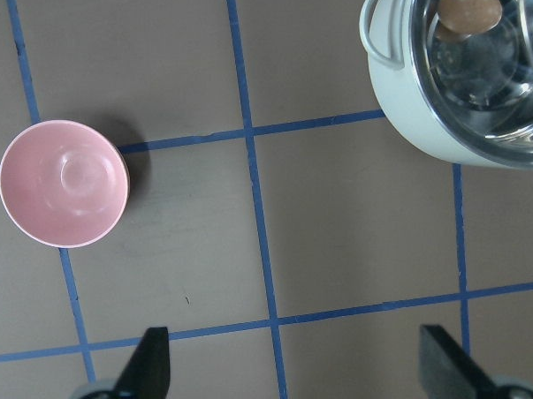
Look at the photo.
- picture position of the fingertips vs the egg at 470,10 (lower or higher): Lower.
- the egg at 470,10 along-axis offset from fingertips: 25.5 centimeters.
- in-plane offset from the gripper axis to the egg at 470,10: Right by 19.2 centimeters and up by 20.5 centimeters.
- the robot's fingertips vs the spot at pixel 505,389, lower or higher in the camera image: Higher.
